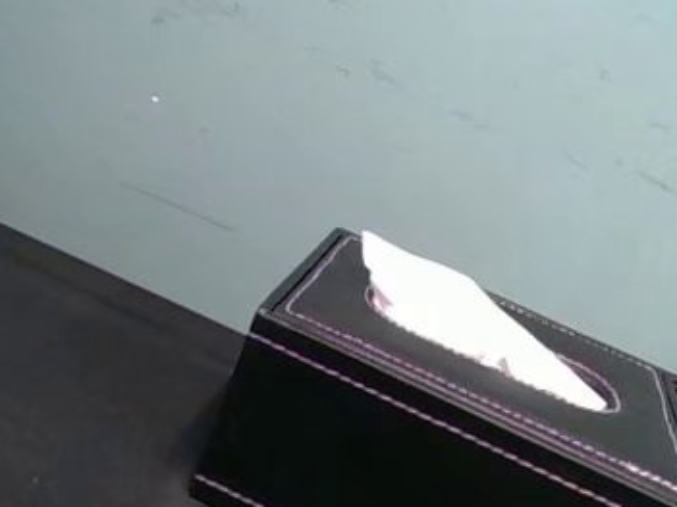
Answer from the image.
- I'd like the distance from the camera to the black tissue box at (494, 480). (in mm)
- Depth: 276mm.
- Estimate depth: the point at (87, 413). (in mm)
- Depth: 334mm.
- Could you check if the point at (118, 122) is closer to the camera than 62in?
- Yes
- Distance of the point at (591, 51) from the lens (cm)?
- 61cm, roughly.
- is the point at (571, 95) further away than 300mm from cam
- Yes
